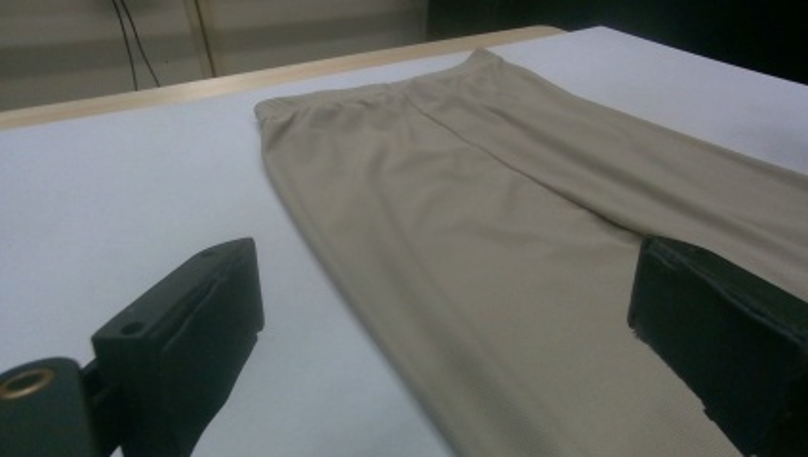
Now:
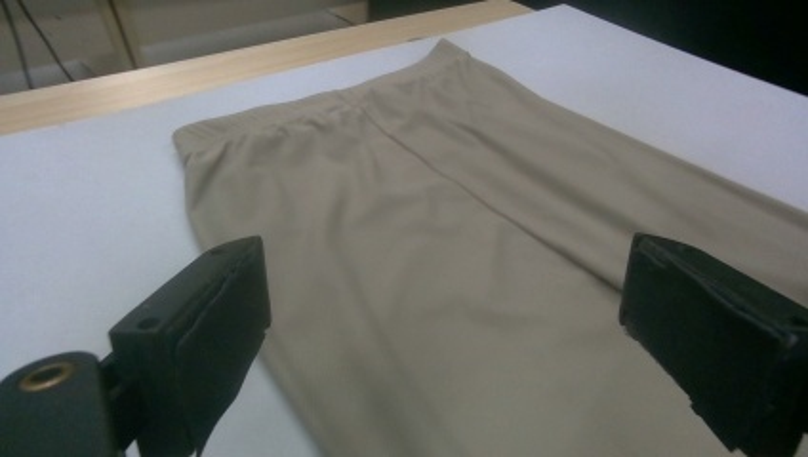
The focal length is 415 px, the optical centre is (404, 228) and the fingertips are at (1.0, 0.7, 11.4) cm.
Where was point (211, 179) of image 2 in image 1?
[281, 135]
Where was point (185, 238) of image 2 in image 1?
[259, 173]
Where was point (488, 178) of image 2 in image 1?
[508, 145]
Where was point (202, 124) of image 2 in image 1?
[278, 100]
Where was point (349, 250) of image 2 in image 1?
[384, 187]
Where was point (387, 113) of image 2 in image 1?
[425, 98]
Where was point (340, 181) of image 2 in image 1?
[381, 142]
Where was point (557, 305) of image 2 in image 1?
[558, 232]
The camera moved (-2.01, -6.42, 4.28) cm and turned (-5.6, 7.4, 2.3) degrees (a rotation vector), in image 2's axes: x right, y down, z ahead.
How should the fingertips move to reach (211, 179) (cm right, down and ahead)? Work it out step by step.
Same point in image 1: (281, 135)
Lens distortion: small
Corrected for the turn = (281, 135) rotated by (5.6, -7.4, -2.3) degrees = (211, 92)
Shift in y = 92 − 179 = -87 px
Pixels from centre = 92 − 228 = -136 px
Depth = (focal length × move down − pixels from centre × move ahead) / shift = (415 × (-6.42) − (-136) × 4.28) / (-87) = (-2664.3 − (-582.08)) / (-87) = -2082.22 / (-87) = 23.9 cm
Right of the camera = (x − centre x) × depth / focal length = (211 − 404) × 23.9 / 415 = -11.1 cm
Down from the camera = (y − centre y) × depth / focal length = (179 − 228) × 23.9 / 415 = -2.8 cm
Offset = (right, down, depth) − fingertips = (-11.1, -2.8, 23.9) − (1.0, 0.7, 11.4) = (-12.1, -3.5, 12.5) cm
Between the fingers? no
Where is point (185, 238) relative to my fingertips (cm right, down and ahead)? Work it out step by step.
Same point in image 1: (259, 173)
Lens distortion: small
Corrected for the turn = (259, 173) rotated by (5.6, -7.4, -2.3) degrees = (189, 134)
Shift in y = 134 − 238 = -104 px
Pixels from centre = 134 − 228 = -94 px
Depth = (focal length × move down − pixels from centre × move ahead) / shift = (415 × (-6.42) − (-94) × 4.28) / (-104) = (-2664.3 − (-402.32)) / (-104) = -2261.98 / (-104) = 21.7 cm
Right of the camera = (x − centre x) × depth / focal length = (185 − 404) × 21.7 / 415 = -11.5 cm
Down from the camera = (y − centre y) × depth / focal length = (238 − 228) × 21.7 / 415 = 0.5 cm
Offset = (right, down, depth) − fingertips = (-11.5, 0.5, 21.7) − (1.0, 0.7, 11.4) = (-12.5, -0.2, 10.3) cm
Between the fingers? no
